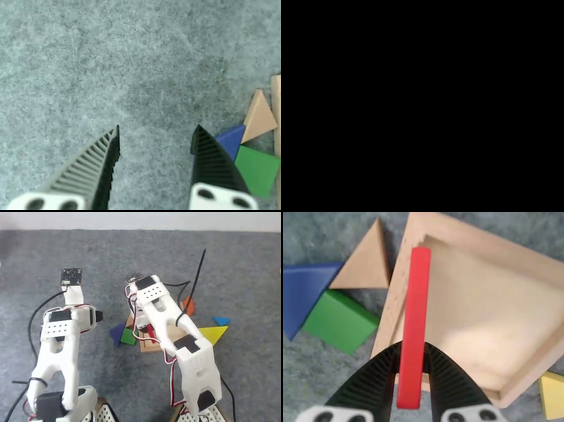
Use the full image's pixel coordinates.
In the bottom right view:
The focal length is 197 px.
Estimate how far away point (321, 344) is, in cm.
14.3
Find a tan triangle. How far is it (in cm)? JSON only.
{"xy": [365, 261], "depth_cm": 10.0}
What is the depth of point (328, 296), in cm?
10.9
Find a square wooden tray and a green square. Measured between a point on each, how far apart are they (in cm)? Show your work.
Square wooden tray: pixel (476, 313), depth: about 12.2 cm
Green square: pixel (339, 320), depth: about 11.8 cm
Gap in the image plane: about 8.2 cm
Depth gap = 12.2 - 11.8 = 0.4 cm
Total distance = sqrt(gap in the image plane^2 + depth gap^2) = sqrt(8.2^2 + 0.4^2) = 8.2 cm
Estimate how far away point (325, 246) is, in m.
0.105
